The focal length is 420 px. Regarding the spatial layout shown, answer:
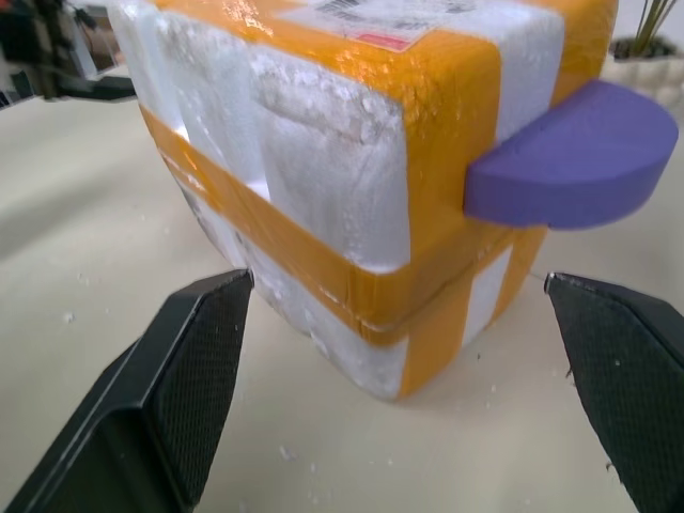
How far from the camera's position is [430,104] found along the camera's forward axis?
10.7cm

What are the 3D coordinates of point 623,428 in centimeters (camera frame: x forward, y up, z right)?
(7.3, -3.0, 5.0)

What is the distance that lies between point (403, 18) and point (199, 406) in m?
0.126

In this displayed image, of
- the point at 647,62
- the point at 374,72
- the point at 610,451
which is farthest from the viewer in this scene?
the point at 647,62

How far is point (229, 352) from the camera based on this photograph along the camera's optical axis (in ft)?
0.283

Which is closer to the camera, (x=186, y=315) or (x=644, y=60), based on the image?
(x=186, y=315)

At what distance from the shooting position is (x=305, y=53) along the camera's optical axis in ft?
0.395

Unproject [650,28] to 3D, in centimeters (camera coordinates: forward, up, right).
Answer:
(46.3, 25.2, 34.5)

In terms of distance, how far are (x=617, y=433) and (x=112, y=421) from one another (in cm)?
8.3

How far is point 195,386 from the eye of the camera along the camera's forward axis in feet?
0.227

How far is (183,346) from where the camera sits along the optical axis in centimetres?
6.6

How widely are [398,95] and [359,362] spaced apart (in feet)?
0.516

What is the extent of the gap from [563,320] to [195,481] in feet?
0.273

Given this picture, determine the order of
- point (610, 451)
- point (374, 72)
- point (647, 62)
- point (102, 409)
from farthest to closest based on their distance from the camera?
point (647, 62), point (374, 72), point (610, 451), point (102, 409)

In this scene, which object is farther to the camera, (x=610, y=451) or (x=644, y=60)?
(x=644, y=60)

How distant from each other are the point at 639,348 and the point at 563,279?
0.099ft

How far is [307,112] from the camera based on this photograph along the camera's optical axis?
124 millimetres

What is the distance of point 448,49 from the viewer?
0.369ft

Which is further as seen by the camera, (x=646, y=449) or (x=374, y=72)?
(x=374, y=72)

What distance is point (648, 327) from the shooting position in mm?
68

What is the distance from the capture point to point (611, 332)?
77 mm

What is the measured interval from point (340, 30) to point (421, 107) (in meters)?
0.044

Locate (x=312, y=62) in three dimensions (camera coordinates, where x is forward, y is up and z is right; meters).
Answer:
(0.117, 0.054, -0.007)
